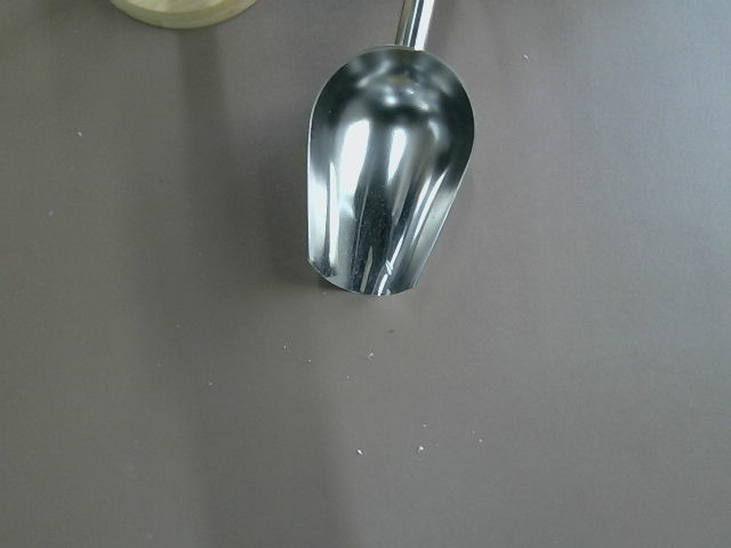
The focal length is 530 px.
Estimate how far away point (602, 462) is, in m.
0.34
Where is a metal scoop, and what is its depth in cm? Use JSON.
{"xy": [392, 122], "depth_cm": 32.4}
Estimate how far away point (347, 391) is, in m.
0.34
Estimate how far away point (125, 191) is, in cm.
35.4
